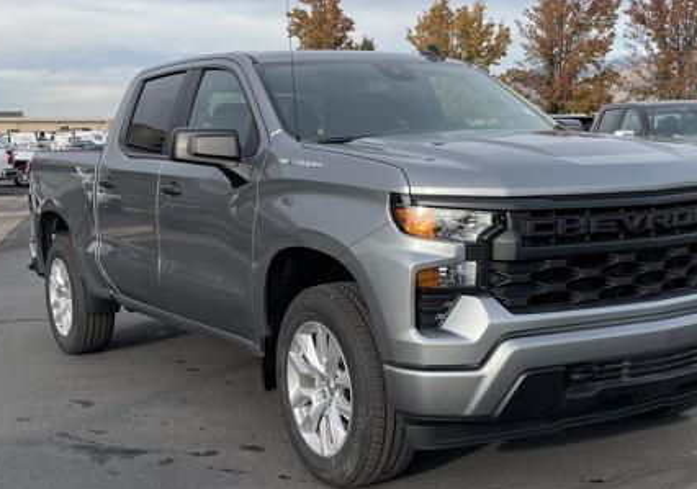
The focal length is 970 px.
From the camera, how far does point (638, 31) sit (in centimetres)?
3398

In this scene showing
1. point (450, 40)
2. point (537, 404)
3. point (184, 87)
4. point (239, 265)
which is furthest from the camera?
point (450, 40)

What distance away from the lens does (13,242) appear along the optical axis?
15186 mm

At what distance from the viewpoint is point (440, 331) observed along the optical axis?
3.58m

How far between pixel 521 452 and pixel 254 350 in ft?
4.41

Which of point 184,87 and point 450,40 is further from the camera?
point 450,40

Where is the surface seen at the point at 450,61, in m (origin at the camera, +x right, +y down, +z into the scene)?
(0.62, -1.12, 5.87)

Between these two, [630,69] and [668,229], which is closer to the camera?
[668,229]

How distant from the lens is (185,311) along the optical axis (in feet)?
17.3

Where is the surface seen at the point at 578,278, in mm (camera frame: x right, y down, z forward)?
(869, 129, 3670)

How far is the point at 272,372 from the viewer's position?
4681mm

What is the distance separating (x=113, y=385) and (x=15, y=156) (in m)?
26.3

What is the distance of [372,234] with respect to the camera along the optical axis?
3740mm

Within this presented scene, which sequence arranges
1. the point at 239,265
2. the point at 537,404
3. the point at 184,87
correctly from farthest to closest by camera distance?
the point at 184,87
the point at 239,265
the point at 537,404

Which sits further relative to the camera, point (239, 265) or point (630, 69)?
point (630, 69)

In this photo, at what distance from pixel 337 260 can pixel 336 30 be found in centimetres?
3458

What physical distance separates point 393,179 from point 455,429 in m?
0.98

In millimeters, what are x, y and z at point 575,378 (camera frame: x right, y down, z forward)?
(838, 496, 3605)

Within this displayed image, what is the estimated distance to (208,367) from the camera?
20.8 ft

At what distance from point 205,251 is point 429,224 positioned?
1.70 meters

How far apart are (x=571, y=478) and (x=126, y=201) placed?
306cm

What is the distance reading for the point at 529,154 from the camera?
387 centimetres

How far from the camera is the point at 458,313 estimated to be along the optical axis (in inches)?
140
